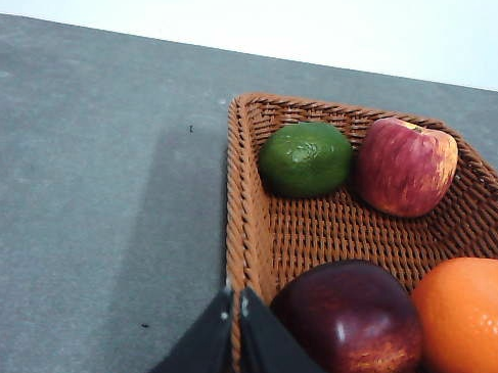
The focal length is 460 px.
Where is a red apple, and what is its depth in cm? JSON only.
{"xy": [405, 169], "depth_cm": 32.8}
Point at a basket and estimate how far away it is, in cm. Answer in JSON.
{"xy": [280, 237], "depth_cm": 32.2}
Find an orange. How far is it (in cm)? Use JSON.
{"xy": [485, 309], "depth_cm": 21.1}
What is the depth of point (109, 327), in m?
0.25
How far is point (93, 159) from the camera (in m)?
0.39
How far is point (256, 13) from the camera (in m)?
0.68
